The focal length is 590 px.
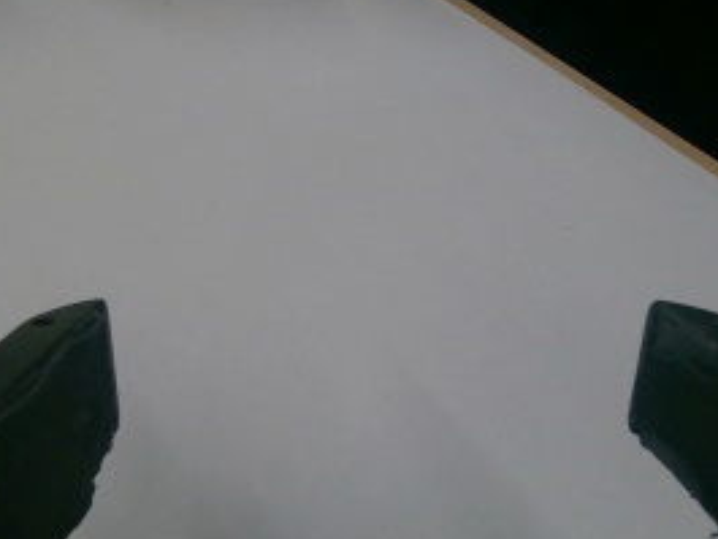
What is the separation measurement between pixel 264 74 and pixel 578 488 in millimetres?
234

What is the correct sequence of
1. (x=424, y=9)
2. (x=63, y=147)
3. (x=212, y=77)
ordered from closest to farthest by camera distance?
(x=63, y=147), (x=212, y=77), (x=424, y=9)

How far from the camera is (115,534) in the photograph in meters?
0.122

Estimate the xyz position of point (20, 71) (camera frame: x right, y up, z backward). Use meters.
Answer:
(-0.138, 0.081, -0.233)

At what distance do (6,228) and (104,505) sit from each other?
0.095 metres

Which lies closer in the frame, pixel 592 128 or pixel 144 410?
pixel 144 410

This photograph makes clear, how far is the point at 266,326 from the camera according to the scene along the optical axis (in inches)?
7.04

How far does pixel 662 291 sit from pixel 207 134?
0.209 metres

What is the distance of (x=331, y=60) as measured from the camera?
33.6 centimetres

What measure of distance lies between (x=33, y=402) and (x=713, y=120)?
178.0cm

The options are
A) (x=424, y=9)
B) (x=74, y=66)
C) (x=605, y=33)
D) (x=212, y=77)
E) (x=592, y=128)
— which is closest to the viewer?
(x=74, y=66)

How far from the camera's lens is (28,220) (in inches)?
7.01

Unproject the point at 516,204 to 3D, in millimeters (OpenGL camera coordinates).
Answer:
(73, 30, -283)

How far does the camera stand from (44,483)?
67 mm

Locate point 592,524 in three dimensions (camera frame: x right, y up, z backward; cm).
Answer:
(6.5, -7.1, -16.5)

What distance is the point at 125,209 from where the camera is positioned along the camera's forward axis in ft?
0.643

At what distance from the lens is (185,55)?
0.940 ft

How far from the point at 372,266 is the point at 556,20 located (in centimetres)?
145.3

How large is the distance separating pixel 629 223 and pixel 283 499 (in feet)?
0.786

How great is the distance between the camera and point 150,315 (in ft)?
0.550

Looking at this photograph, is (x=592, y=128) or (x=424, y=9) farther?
(x=424, y=9)

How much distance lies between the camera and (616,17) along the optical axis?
1.487m

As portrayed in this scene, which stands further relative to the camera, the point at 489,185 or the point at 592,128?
the point at 592,128
